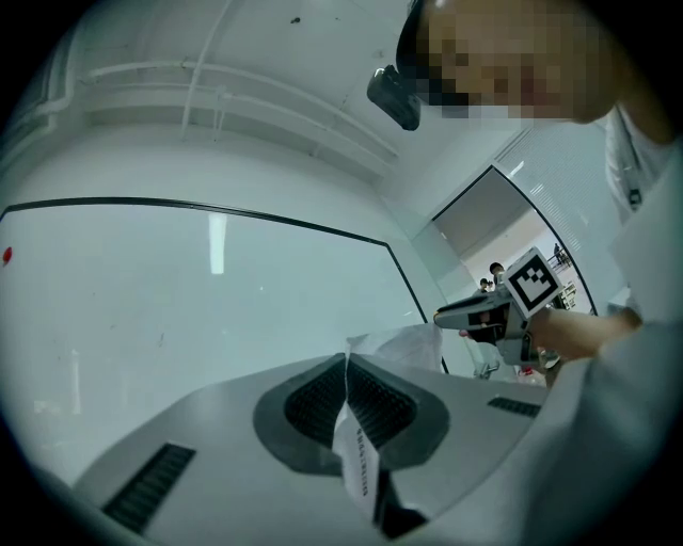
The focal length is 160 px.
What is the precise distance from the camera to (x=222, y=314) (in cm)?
17.3

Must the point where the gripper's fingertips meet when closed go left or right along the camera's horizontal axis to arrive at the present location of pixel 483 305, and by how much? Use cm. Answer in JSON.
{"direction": "right", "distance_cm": 19.6}

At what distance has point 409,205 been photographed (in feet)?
6.156

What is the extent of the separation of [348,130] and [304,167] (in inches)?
30.10

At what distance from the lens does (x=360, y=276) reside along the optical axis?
368 mm

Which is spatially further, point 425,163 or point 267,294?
point 425,163

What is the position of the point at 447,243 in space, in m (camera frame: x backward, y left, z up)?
(-1.367, -1.019, 0.281)

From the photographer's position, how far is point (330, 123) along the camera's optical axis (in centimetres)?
133.5

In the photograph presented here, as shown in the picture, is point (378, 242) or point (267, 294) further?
point (378, 242)

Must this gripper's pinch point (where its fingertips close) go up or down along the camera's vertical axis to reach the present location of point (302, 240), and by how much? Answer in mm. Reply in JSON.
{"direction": "up", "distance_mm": 121}

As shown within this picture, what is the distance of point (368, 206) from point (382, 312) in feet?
4.784

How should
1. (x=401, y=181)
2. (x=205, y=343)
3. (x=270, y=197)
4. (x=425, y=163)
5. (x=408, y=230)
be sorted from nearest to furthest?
1. (x=205, y=343)
2. (x=270, y=197)
3. (x=408, y=230)
4. (x=425, y=163)
5. (x=401, y=181)

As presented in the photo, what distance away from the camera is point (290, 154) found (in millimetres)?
1361

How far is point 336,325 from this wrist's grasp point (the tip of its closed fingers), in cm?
15.7

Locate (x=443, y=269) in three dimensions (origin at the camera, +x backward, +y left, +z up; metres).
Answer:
(-0.936, -0.657, 0.024)

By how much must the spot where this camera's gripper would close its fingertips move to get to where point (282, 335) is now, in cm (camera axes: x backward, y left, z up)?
(-9.4, 8.8, -3.2)

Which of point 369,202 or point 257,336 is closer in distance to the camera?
point 257,336

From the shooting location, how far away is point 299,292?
0.256 m

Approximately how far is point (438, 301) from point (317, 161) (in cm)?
183.1

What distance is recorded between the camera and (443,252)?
1.125 meters

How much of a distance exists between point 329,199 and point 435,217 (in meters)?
1.322

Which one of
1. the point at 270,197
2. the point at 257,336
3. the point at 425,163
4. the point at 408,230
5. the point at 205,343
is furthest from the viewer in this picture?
the point at 425,163

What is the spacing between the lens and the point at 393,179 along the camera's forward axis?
1983 millimetres

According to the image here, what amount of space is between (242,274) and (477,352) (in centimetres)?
112.2

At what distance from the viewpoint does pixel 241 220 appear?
262 millimetres

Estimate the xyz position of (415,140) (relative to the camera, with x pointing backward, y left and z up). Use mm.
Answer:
(-1639, -972, 1738)

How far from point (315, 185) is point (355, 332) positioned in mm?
1265
